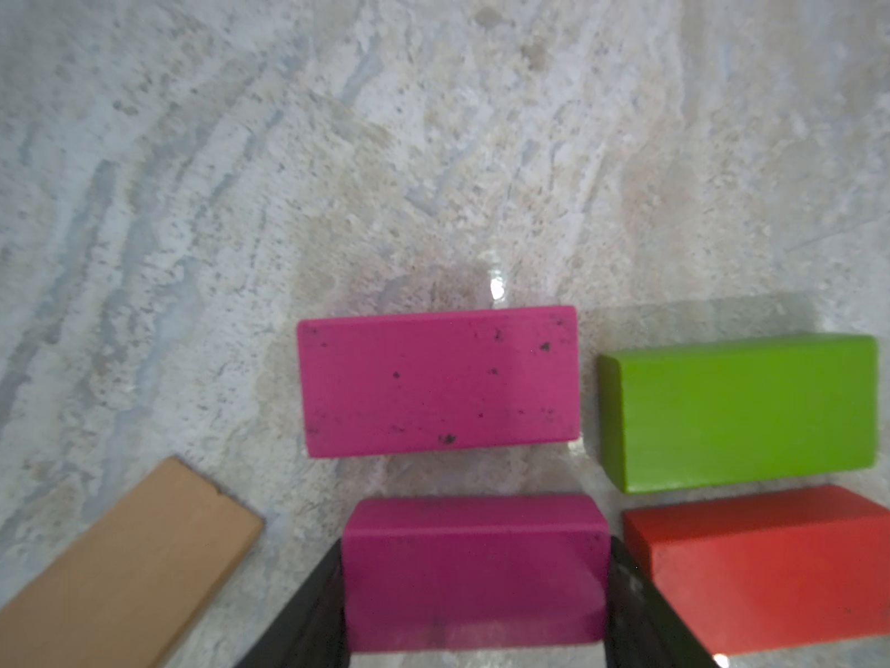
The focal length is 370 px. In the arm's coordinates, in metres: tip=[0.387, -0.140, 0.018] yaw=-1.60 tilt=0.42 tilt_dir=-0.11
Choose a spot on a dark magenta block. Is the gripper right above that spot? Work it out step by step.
Dark magenta block: pixel (475, 589)
Where the gripper would land: (478, 551)
Gap right in the image ≈ -0.002 m
Gap up in the image ≈ -0.001 m
Image right, in the arm's axes = (cos(yaw), sin(yaw)) = (cos(-1.60), sin(-1.60)) = (-0.029, -1.000)
Image up, in the arm's axes = (-sin(yaw), cos(yaw)) = (1.000, -0.029)
Move = gap right × image right + gap up × image up = -0.002 × (-0.029, -1.000) + (-0.001) × (1.000, -0.029) = (-0.001, 0.002) m
Target = tip + move = (0.387, -0.140) + (-0.001, 0.002) = (0.386, -0.138) m
Length of the move = √((-0.001)² + 0.002²) = 0.002 m
Lined up (within 0.02 m)? 0.002 < 0.02, so yes
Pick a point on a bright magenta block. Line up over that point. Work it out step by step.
Bright magenta block: pixel (440, 382)
Where the gripper would land: (478, 551)
Gap right in the image ≈ -0.009 m
Gap up in the image ≈ 0.043 m
Image right, in the arm's axes = (cos(yaw), sin(yaw)) = (cos(-1.60), sin(-1.60)) = (-0.029, -1.000)
Image up, in the arm's axes = (-sin(yaw), cos(yaw)) = (1.000, -0.029)
Move = gap right × image right + gap up × image up = -0.009 × (-0.029, -1.000) + 0.043 × (1.000, -0.029) = (0.043, 0.008) m
Target = tip + move = (0.387, -0.140) + (0.043, 0.008) = (0.430, -0.132) m
Length of the move = √(0.043² + 0.008²) = 0.044 m
Lined up already (within 0.02 m)? 0.044 ≥ 0.02, so no
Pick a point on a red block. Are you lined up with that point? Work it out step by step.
Red block: pixel (761, 570)
Where the gripper would land: (478, 551)
Gap right in the image ≈ 0.066 m
Gap up in the image ≈ 0.000 m
Image right, in the arm's axes = (cos(yaw), sin(yaw)) = (cos(-1.60), sin(-1.60)) = (-0.029, -1.000)
Image up, in the arm's axes = (-sin(yaw), cos(yaw)) = (1.000, -0.029)
Move = gap right × image right + gap up × image up = 0.066 × (-0.029, -1.000) + 0.000 × (1.000, -0.029) = (-0.002, -0.066) m
Target = tip + move = (0.387, -0.140) + (-0.002, -0.066) = (0.385, -0.206) m
Length of the move = √((-0.002)² + (-0.066)²) = 0.066 m
Lined up (within 0.02 m)? 0.066 ≥ 0.02, so no
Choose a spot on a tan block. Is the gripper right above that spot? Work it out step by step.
Tan block: pixel (109, 572)
Where the gripper would land: (478, 551)
Gap right in the image ≈ -0.079 m
Gap up in the image ≈ 0.005 m (as if seen from straight overhead; perspective puts the point's pixel below the landing spot)
Image right, in the arm's axes = (cos(yaw), sin(yaw)) = (cos(-1.60), sin(-1.60)) = (-0.029, -1.000)
Image up, in the arm's axes = (-sin(yaw), cos(yaw)) = (1.000, -0.029)
Move = gap right × image right + gap up × image up = -0.079 × (-0.029, -1.000) + 0.005 × (1.000, -0.029) = (0.007, 0.079) m
Target = tip + move = (0.387, -0.140) + (0.007, 0.079) = (0.394, -0.061) m
Length of the move = √(0.007² + 0.079²) = 0.079 m
Lined up (within 0.02 m)? 0.079 ≥ 0.02, so no
